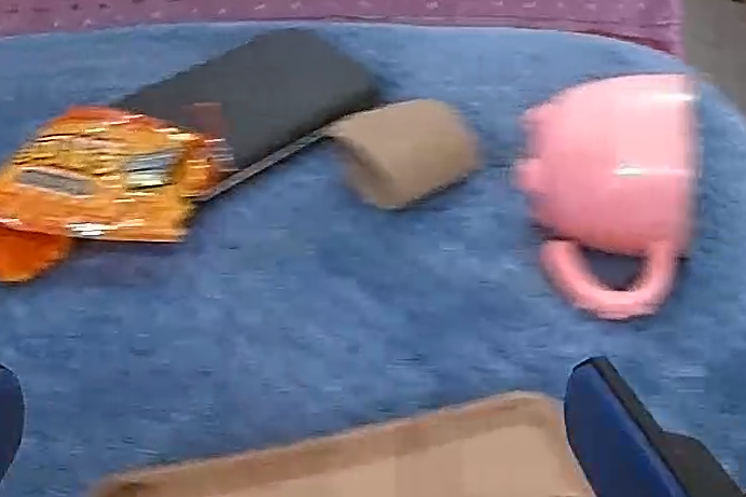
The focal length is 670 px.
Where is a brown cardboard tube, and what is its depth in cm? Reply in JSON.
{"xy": [410, 152], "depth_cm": 28.6}
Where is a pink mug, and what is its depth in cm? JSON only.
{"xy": [615, 177], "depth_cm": 23.2}
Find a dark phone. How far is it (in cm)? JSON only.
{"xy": [259, 107], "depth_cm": 32.3}
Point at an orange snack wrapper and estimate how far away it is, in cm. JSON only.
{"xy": [86, 198], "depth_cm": 25.8}
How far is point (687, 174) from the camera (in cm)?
21.4
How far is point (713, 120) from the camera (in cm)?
33.2
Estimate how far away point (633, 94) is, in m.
0.236
